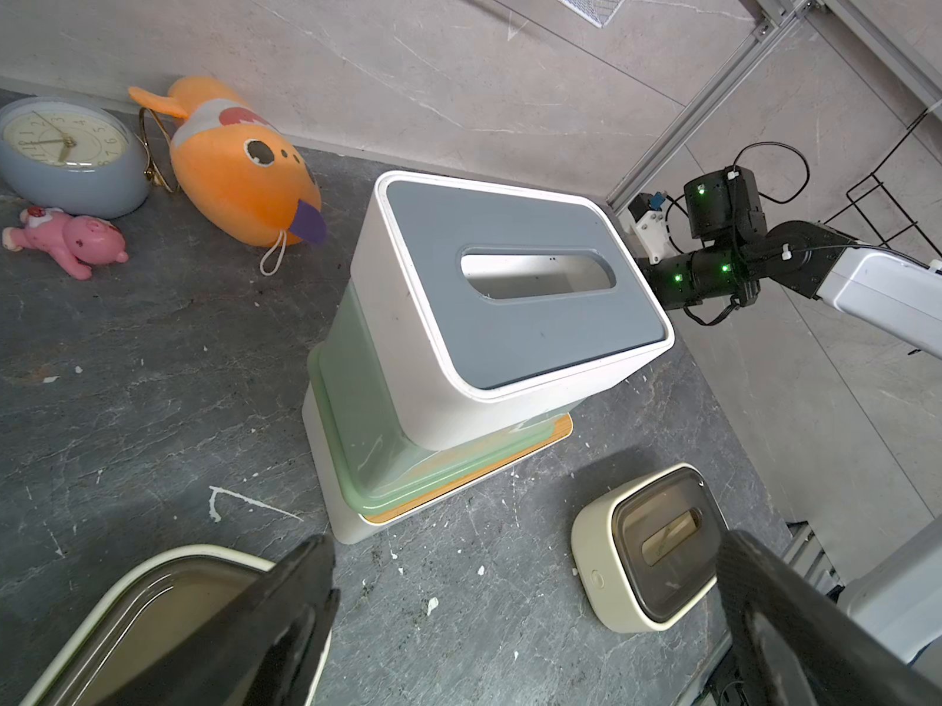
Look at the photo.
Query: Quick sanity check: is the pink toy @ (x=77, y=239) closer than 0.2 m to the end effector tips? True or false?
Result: False
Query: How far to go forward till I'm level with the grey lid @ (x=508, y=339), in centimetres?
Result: 10 cm forward.
